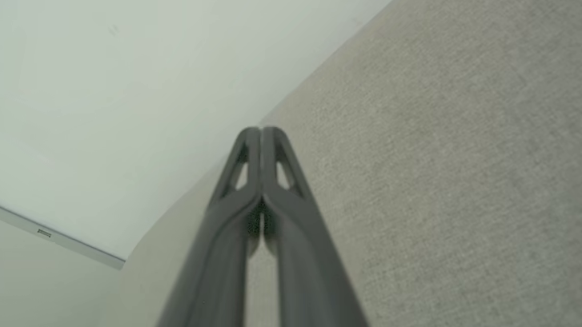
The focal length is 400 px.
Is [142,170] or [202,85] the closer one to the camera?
[202,85]

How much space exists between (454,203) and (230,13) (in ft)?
1.627

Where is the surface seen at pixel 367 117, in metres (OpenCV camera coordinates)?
(0.063, -0.039, 0.326)

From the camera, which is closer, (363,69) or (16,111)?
(363,69)

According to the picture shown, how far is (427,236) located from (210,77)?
54.6 centimetres

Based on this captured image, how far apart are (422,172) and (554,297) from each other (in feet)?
0.319

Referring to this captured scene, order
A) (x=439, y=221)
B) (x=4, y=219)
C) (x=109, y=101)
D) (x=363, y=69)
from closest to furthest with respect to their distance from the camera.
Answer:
(x=439, y=221) < (x=363, y=69) < (x=109, y=101) < (x=4, y=219)

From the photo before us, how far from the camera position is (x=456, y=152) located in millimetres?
240

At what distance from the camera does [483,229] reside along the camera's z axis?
0.207 m

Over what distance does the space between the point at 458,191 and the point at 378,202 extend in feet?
0.185

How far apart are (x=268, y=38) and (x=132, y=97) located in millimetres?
297

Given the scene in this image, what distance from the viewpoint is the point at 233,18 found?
0.610 meters

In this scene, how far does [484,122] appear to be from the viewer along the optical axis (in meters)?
0.234

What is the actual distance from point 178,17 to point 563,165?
57.5 cm

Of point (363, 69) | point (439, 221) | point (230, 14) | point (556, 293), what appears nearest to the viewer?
point (556, 293)

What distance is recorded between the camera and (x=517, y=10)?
0.255 metres

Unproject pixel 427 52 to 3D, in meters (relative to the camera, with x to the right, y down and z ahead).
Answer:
(0.107, -0.088, 0.309)

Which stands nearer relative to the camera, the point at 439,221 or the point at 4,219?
the point at 439,221

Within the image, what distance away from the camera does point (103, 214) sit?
1.007 metres

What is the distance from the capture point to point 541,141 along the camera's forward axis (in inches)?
8.01

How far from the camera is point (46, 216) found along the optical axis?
1.032 metres

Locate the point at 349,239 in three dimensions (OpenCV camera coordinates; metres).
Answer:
(0.039, 0.050, 0.275)

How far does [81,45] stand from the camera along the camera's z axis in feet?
2.141
